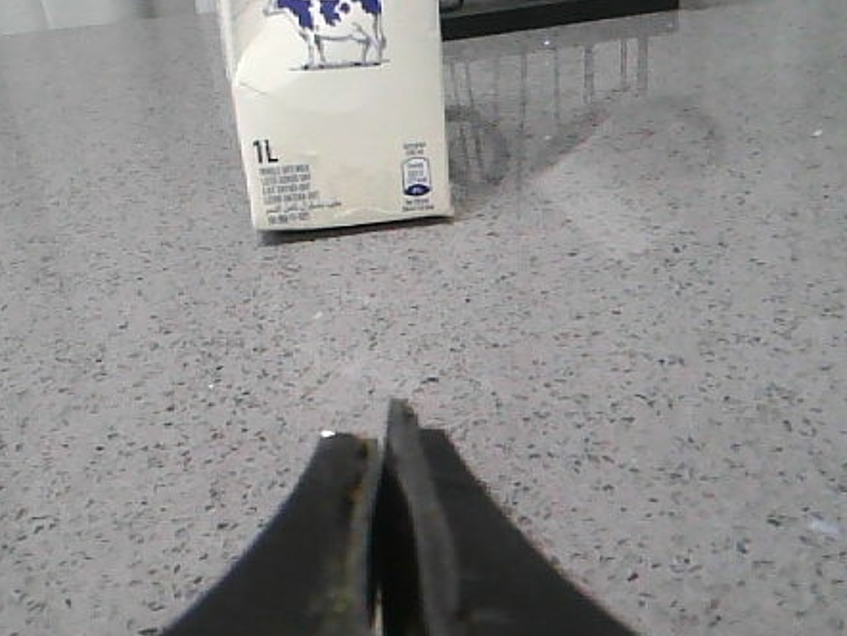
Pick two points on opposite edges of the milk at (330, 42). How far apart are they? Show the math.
True span ≈ 7.3 cm
Endpoints: (222, 47), (440, 37)
Apparent span = √((440 − 222)² + (47 − 37)²) = 218 px
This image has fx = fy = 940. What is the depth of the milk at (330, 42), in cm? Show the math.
Depth = focal length × true span ÷ apparent span = 940 × 7.3 ÷ 218 = 31.5 cm
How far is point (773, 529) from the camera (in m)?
0.19
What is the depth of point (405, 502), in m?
0.10
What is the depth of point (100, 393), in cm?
27.0
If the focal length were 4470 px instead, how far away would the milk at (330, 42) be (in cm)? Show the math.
Depth = focal length × true span ÷ apparent span = 4470 × 7.3 ÷ 218 = 149.7 cm
